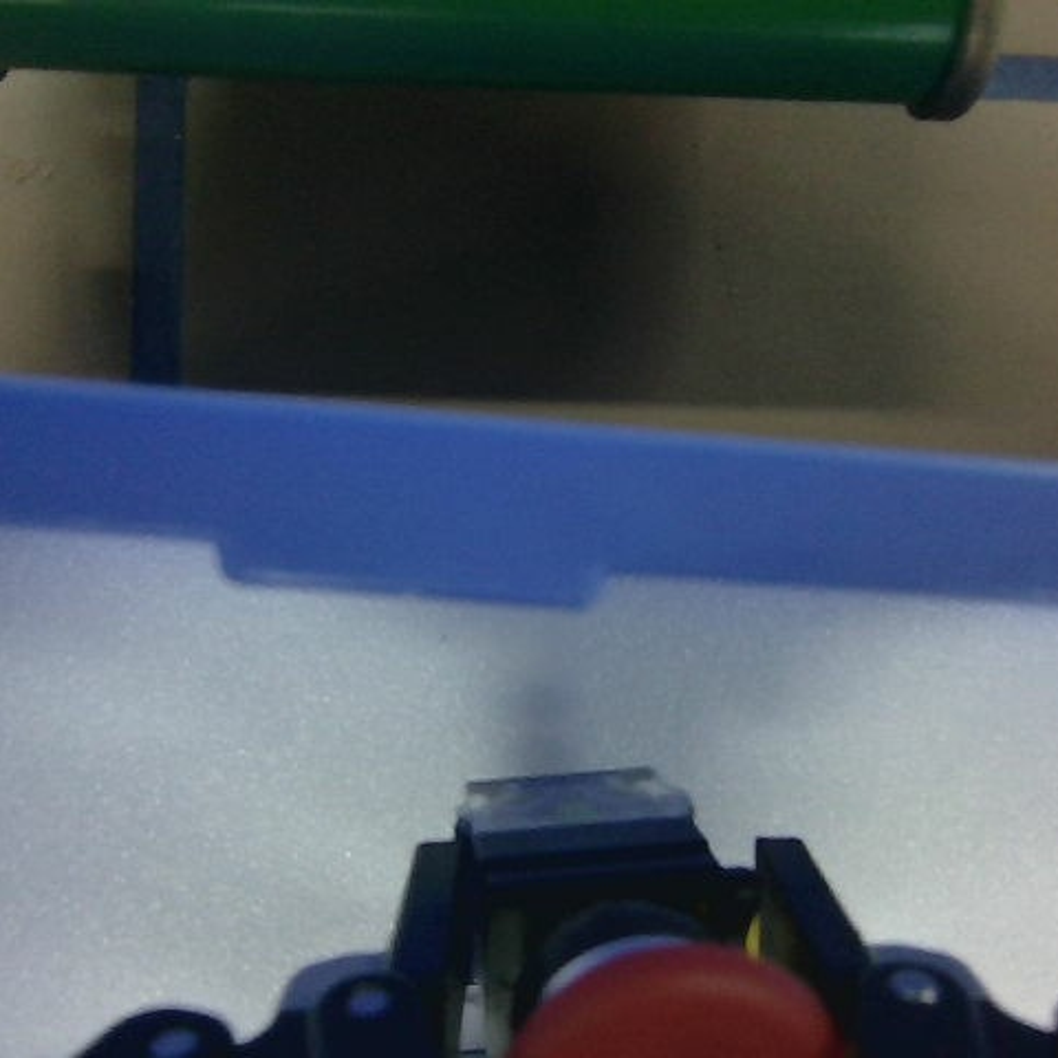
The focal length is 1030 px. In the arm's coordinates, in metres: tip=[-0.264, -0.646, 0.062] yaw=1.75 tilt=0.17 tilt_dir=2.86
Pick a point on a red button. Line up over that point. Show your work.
Red button: at (668, 997)
Going straight down, the gripper lands at: (606, 898)
Error right in the picture: about 0.001 m
Error up in the picture: about 0.002 m
Picture right, in the arm's axes = (cos(yaw), sin(yaw)) = (cos(1.75), sin(1.75)) = (-0.178, 0.984)
Picture up, in the arm's axes = (-sin(yaw), cos(yaw)) = (-0.984, -0.178)
Move = error right * picture right + error up * picture up = 0.001 * (-0.178, 0.984) + 0.002 * (-0.984, -0.178) = (-0.002, 0.001) m
New position = tip + move = (-0.264, -0.646) + (-0.002, 0.001) = (-0.266, -0.645) m
Distance to move = sqrt((-0.002)^2 + 0.001^2) = 0.002 m
Lined up to begin with (within 0.02 m)? 0.002 < 0.02, so yes
